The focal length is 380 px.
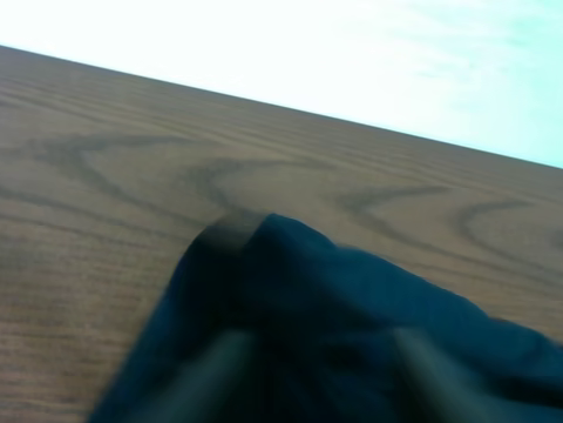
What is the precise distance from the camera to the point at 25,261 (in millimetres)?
212

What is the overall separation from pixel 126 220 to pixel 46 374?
90 mm

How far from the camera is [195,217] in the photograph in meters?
0.251

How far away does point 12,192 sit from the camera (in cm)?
23.7

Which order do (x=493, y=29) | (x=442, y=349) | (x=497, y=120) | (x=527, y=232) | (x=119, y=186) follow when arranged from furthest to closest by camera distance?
(x=497, y=120) → (x=527, y=232) → (x=493, y=29) → (x=119, y=186) → (x=442, y=349)

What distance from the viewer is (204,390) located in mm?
73

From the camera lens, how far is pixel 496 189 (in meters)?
0.336

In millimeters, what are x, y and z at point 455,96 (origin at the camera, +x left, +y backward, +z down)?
(-154, -321, -101)

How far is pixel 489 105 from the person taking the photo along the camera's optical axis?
325 millimetres

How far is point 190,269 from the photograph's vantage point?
0.741 ft

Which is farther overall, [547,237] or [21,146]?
[547,237]

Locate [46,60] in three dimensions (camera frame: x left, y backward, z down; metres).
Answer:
(0.181, -0.314, -0.117)

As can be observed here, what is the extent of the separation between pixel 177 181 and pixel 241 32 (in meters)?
0.125

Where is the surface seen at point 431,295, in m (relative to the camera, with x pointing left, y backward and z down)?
(-0.097, -0.238, 0.055)

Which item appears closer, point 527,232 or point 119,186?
point 119,186

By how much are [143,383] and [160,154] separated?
0.503 feet

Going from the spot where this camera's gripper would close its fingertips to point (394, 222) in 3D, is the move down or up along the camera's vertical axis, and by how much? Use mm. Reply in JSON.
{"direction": "up", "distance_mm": 25}

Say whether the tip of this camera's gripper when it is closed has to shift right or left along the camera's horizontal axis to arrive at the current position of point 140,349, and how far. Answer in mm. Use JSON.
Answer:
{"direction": "left", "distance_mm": 78}

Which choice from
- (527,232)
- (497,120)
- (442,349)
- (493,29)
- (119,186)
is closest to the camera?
(442,349)

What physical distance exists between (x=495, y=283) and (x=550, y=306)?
0.152 ft

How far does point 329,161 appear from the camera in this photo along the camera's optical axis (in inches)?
12.23

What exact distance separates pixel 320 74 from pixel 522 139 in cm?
21.2

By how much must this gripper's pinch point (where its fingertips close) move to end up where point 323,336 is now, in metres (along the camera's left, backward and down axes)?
(-0.014, -0.112, 0.034)

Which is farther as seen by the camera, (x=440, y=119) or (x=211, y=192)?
(x=440, y=119)

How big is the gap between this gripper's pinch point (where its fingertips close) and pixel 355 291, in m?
0.137

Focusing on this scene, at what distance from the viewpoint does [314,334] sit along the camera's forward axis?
207mm

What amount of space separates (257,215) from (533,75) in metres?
0.260
